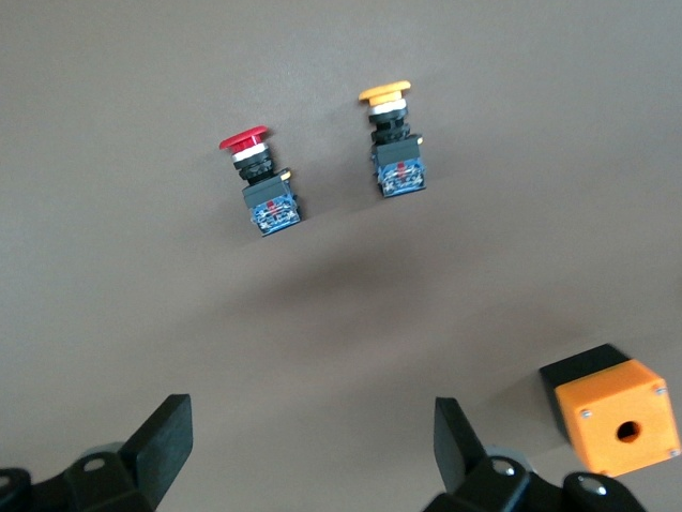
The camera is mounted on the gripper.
(1) which of pixel (112, 117) and pixel (455, 468) does the camera see from farther away
Solution: Pixel (112, 117)
(2) What's the distance to pixel (297, 364) from the camera position? Use centimetres. Round it.
Solution: 38 centimetres
(3) Checking: how far is pixel (574, 145) from my camera right now? Use centimetres. Round it.
Solution: 33 centimetres
(4) For this image, determine the depth of pixel (535, 264). Use centimetres. Round it.
Solution: 36 centimetres
